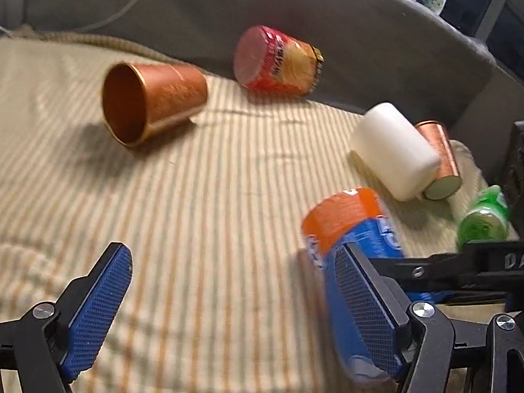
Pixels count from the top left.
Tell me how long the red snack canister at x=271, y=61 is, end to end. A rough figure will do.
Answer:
12 centimetres
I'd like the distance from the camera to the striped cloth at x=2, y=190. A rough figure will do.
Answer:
19 centimetres
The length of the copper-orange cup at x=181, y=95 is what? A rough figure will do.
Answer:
10 centimetres
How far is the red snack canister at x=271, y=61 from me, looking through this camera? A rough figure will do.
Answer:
36 centimetres
